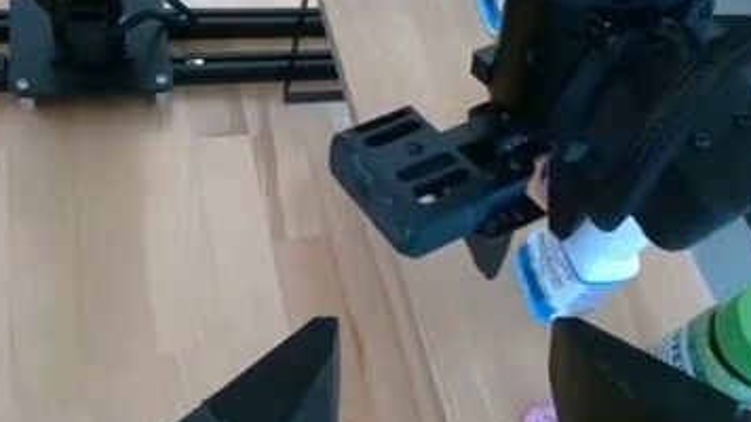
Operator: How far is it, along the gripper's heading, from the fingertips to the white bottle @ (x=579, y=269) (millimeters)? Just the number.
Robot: 236
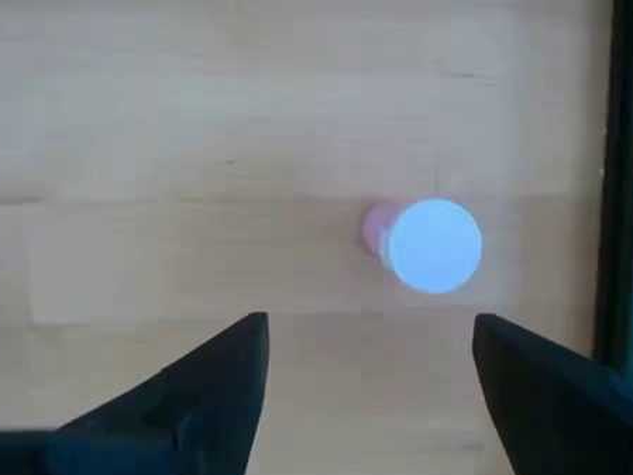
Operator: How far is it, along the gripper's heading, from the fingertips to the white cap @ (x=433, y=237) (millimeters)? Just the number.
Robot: 26
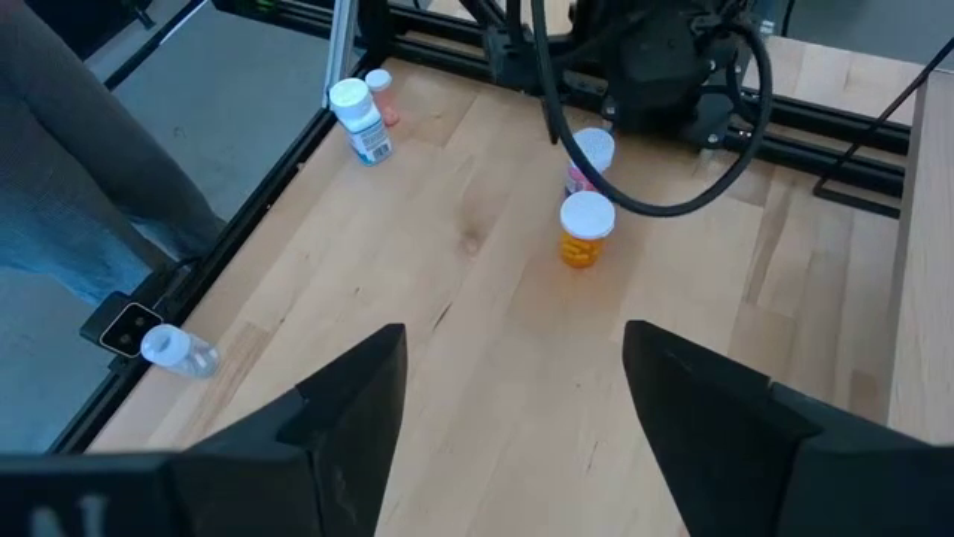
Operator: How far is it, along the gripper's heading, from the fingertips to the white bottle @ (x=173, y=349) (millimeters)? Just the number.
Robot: 242
